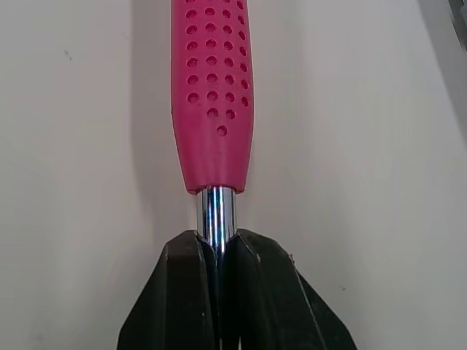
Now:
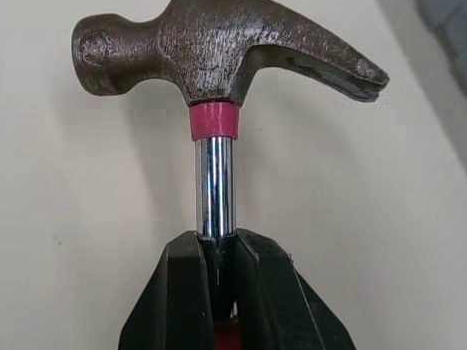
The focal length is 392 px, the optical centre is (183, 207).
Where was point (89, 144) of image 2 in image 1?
out of view
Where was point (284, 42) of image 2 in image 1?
out of view
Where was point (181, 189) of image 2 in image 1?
hidden
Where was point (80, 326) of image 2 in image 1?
[44, 139]
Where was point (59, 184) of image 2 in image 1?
[61, 15]
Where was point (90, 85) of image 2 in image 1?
out of view
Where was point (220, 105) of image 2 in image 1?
moved
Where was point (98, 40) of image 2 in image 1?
out of view
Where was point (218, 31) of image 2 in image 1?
out of view
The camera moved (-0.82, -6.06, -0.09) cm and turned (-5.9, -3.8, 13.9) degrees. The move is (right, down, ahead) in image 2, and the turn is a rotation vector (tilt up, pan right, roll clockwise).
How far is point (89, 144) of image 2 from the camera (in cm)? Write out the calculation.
Match in image 1: out of view, so can't triangulate
Estimated depth ≈ 13.2 cm
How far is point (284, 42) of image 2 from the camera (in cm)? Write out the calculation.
Match in image 1: out of view, so can't triangulate
Estimated depth ≈ 8.9 cm
